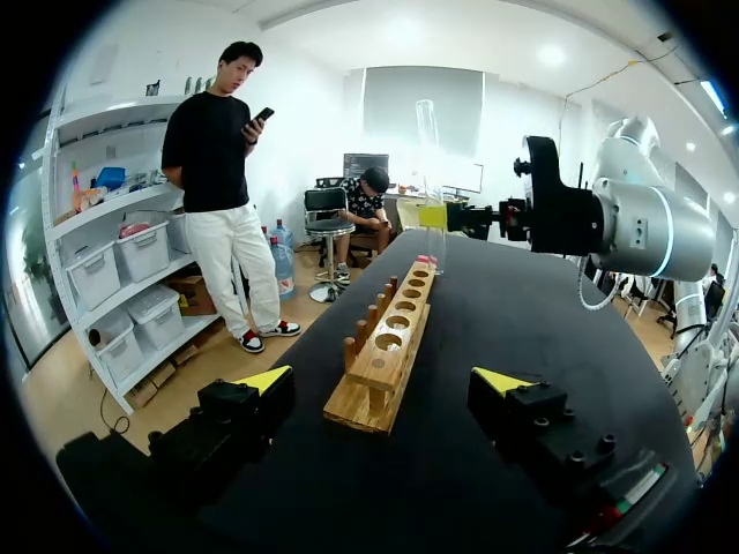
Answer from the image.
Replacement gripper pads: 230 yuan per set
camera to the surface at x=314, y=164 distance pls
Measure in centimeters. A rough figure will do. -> 255
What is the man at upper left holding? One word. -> Phone
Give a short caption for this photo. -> A robot arm holds a clear tube over a dark table while two people are in the room behind.
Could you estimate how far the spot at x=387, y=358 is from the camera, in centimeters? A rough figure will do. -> 19
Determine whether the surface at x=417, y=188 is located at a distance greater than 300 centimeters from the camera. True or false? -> False.
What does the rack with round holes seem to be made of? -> It seems to be made of wood.
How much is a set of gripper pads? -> 230 yuan
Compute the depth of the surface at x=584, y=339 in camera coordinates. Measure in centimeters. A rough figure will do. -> 33
